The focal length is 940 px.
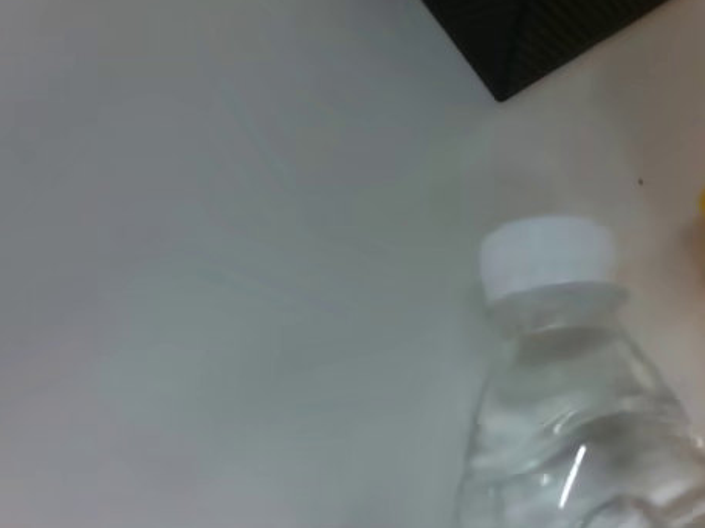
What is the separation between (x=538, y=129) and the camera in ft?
0.850

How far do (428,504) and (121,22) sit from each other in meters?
0.159

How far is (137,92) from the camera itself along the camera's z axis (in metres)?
0.268

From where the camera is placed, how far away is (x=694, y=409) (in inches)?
9.21

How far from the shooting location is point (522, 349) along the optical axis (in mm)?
210

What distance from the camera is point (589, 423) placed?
0.191 meters

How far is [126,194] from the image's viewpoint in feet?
0.850

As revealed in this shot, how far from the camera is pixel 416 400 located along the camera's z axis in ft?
0.782

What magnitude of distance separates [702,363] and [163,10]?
0.178 meters

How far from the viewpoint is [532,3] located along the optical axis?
216 mm

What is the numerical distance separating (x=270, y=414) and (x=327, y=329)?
2.6cm

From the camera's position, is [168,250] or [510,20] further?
[168,250]

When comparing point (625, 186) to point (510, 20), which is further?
point (625, 186)

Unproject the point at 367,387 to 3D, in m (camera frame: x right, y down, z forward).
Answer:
(0.004, 0.032, 0.240)

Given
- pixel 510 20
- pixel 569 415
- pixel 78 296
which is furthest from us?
pixel 78 296

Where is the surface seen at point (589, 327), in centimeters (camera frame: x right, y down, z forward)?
(5.3, 1.4, 20.7)

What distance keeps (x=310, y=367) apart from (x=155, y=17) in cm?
11.1

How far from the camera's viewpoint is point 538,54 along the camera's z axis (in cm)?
24.4

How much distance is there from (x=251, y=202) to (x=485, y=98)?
0.071 meters

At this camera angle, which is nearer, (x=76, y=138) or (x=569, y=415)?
(x=569, y=415)

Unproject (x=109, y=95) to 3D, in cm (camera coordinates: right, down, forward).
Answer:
(-6.7, -4.7, 26.8)

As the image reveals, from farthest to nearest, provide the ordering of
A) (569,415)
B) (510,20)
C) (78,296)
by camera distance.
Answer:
(78,296)
(510,20)
(569,415)

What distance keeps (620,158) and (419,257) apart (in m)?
0.062
